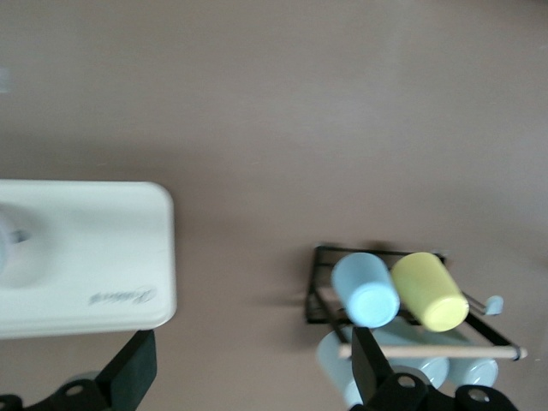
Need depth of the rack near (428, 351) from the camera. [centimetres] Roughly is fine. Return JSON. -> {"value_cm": 38}
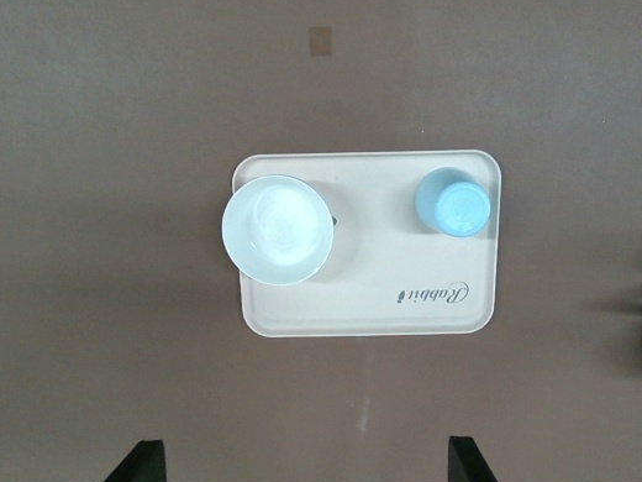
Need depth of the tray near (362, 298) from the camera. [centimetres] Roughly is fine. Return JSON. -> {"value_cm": 58}
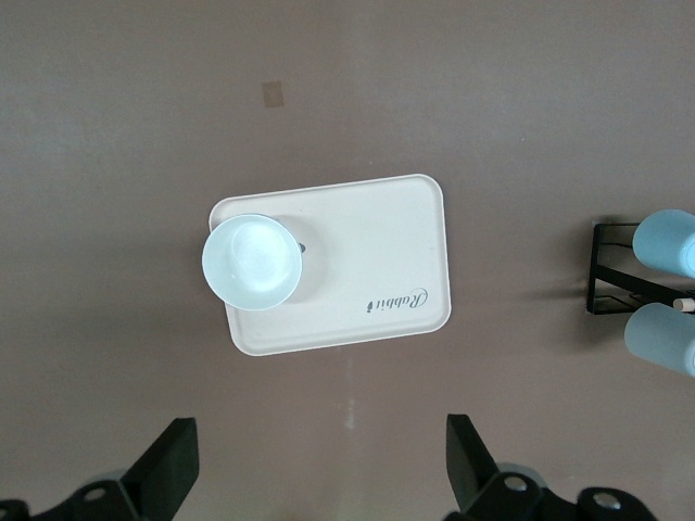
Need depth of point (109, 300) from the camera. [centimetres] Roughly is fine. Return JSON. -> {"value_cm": 57}
